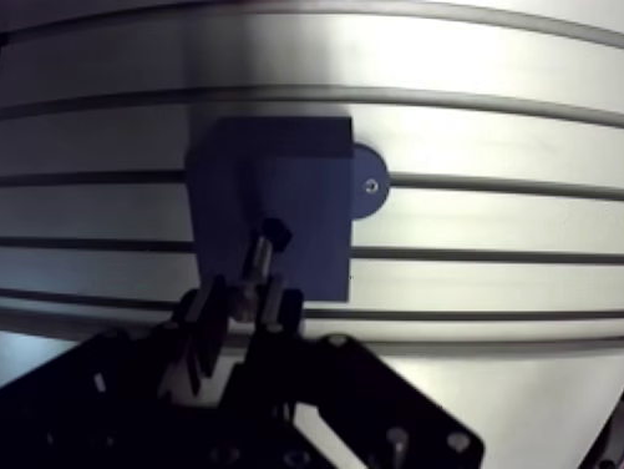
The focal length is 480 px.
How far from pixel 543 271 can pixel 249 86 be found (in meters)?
0.225

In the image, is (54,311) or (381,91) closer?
(381,91)

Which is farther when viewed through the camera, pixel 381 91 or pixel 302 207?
pixel 381 91

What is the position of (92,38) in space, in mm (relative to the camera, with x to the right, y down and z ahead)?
(-129, -116, 243)

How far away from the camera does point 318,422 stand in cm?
35.9

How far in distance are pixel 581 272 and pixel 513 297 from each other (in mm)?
53

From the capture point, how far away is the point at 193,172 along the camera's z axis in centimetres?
20.4

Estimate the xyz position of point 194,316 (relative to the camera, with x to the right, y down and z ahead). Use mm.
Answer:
(-37, 26, 147)

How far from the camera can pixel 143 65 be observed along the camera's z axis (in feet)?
0.820

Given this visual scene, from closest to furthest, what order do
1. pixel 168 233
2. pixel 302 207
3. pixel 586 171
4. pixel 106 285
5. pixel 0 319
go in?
1. pixel 302 207
2. pixel 586 171
3. pixel 168 233
4. pixel 106 285
5. pixel 0 319

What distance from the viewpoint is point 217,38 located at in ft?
0.793

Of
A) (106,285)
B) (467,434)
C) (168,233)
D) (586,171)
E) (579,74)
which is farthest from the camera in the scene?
(106,285)

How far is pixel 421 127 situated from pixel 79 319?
29.4 centimetres

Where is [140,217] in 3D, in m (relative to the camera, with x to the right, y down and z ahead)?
(-0.113, -0.011, 0.299)

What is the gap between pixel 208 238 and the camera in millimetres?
220

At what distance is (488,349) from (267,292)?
230 mm

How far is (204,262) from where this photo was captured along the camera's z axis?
22.6cm

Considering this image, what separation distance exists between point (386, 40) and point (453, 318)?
19.6cm

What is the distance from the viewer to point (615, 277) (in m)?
0.297

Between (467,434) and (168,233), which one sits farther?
(168,233)

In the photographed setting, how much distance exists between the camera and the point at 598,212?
275mm

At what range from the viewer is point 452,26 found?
230 millimetres
